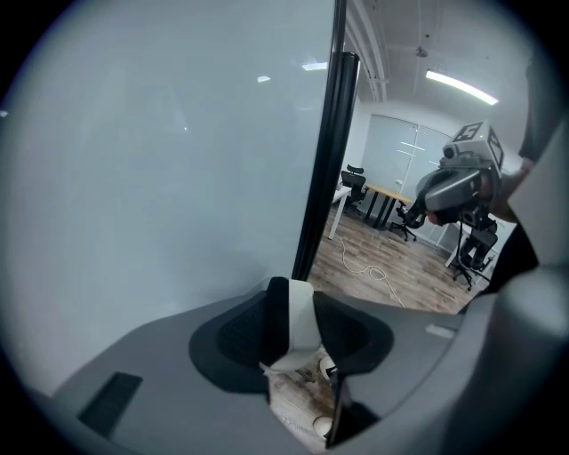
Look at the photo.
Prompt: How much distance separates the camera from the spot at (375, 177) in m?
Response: 2.63

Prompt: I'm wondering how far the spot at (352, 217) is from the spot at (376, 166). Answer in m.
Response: 1.30

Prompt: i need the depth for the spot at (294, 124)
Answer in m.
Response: 0.08

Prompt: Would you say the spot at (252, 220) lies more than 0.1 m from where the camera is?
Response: nope

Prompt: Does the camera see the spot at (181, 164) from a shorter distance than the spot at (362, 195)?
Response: yep

